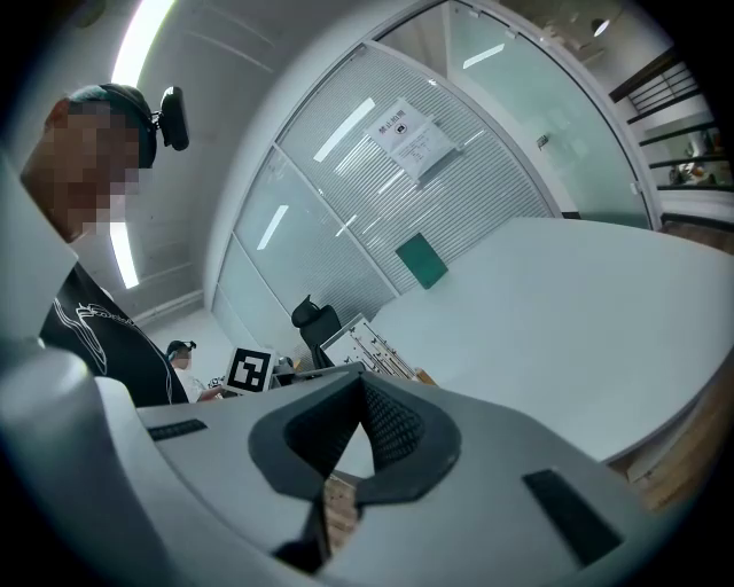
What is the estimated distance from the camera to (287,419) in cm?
5.6

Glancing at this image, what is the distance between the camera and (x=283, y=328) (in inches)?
73.79

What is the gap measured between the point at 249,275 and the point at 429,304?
201.4 centimetres

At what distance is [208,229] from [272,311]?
1.662m

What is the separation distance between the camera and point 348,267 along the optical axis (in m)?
1.296

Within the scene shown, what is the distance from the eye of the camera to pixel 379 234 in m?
1.119

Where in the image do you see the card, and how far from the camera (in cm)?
(371, 341), 28.6 cm

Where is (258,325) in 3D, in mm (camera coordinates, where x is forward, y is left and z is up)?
(2096, 1436, -481)

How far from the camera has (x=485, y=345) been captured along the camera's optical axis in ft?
0.929

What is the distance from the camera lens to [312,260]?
1.401 m

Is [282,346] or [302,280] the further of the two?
[282,346]

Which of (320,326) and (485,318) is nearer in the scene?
(485,318)

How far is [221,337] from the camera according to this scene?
108.71 inches

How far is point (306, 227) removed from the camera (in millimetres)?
1317

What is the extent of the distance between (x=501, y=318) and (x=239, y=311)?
289.2cm

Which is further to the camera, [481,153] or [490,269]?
[481,153]

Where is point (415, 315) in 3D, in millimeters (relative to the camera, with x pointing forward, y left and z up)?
(678, -203, -107)

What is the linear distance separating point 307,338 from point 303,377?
1252 millimetres
